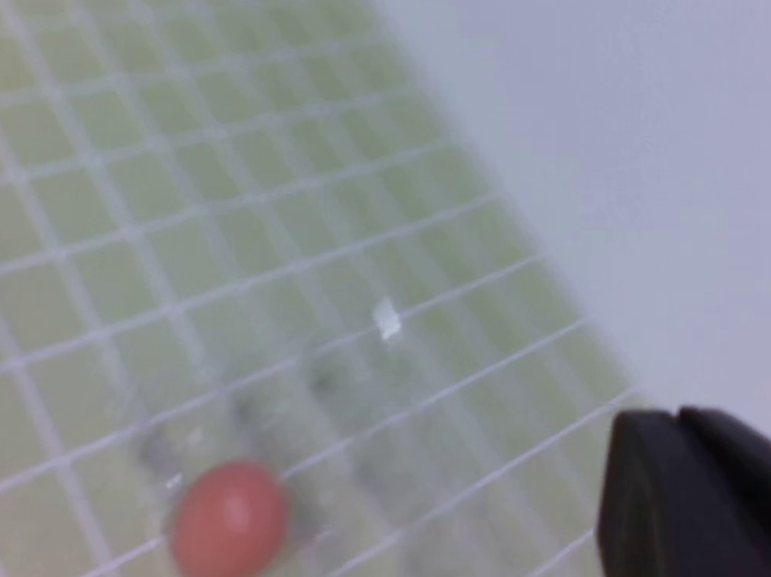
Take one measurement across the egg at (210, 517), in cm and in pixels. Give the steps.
Actual span ≈ 5.7 cm
Opposite edges: (167, 517), (288, 517)
Apparent span = 288 − 167 = 121 px
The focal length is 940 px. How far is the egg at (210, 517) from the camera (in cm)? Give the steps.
Depth = focal length × actual span / apparent span = 940 × 5.7 / 121 = 44.3 cm
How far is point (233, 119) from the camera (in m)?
0.570
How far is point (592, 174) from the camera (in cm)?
54.6
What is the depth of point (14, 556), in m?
0.378
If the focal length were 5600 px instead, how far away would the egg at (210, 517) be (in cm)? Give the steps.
Depth = focal length × actual span / apparent span = 5600 × 5.7 / 121 = 263.8 cm
